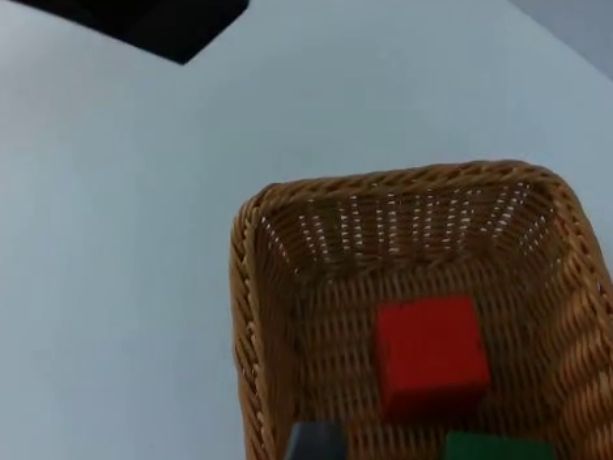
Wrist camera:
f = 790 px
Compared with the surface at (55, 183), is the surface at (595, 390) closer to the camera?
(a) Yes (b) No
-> (a) Yes
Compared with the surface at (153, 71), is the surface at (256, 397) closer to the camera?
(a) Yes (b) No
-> (a) Yes
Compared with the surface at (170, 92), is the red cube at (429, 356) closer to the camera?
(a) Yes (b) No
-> (a) Yes
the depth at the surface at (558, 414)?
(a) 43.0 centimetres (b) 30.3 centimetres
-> (a) 43.0 centimetres
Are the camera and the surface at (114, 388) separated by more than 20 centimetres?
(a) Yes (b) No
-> (a) Yes
